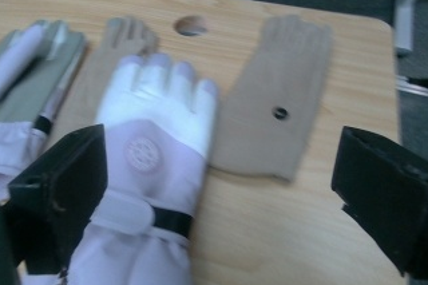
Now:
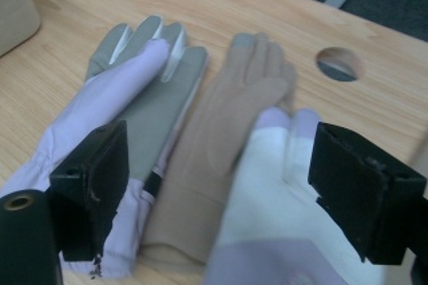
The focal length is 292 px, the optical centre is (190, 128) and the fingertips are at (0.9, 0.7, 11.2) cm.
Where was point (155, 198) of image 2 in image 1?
[48, 135]
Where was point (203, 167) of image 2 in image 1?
[85, 108]
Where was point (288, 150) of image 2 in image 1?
[138, 75]
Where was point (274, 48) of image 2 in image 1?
[137, 23]
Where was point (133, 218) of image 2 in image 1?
[23, 146]
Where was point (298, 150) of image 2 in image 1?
[144, 73]
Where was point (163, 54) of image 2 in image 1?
[38, 36]
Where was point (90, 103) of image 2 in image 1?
out of view
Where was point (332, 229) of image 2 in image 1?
[169, 113]
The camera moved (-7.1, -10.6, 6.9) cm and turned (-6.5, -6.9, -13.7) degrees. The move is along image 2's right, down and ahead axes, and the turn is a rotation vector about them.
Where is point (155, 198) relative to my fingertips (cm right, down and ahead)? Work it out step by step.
In image 1: (48, 135)
Lens distortion: small
Without the rotation = (48, 135) rotated by (6.5, 6.9, 13.7) degrees = (94, 74)
Shift in y = 74 - 198 = -124 px
Pixels from centre = 74 - 128 = -54 px
Depth = (focal length * move down - pixels from centre * move ahead) / shift = (292 * (-10.6) - (-54) * 6.9) / (-124) = (-3095.2 - (-372.6)) / (-124) = -2722.6 / (-124) = 22.0 cm
Right of the camera = (x - centre x) * depth / focal length = (155 - 190) * 22.0 / 292 = -2.6 cm
Down from the camera = (y - centre y) * depth / focal length = (198 - 128) * 22.0 / 292 = 5.3 cm
Offset = (right, down, depth) - fingertips = (-2.6, 5.3, 22.0) - (0.9, 0.7, 11.2) = (-3.5, 4.6, 10.8) cm
Between the fingers? no
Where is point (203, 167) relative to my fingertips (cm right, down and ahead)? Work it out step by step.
In image 1: (85, 108)
Lens distortion: small
Without the rotation = (85, 108) rotated by (6.5, 6.9, 13.7) degrees = (133, 56)
Shift in y = 56 - 167 = -111 px
Pixels from centre = 56 - 128 = -72 px
Depth = (focal length * move down - pixels from centre * move ahead) / shift = (292 * (-10.6) - (-72) * 6.9) / (-111) = (-3095.2 - (-496.8)) / (-111) = -2598.4 / (-111) = 23.4 cm
Right of the camera = (x - centre x) * depth / focal length = (203 - 190) * 23.4 / 292 = 1.0 cm
Down from the camera = (y - centre y) * depth / focal length = (167 - 128) * 23.4 / 292 = 3.1 cm
Offset = (right, down, depth) - fingertips = (1.0, 3.1, 23.4) - (0.9, 0.7, 11.2) = (0.1, 2.4, 12.2) cm
Between the fingers? no
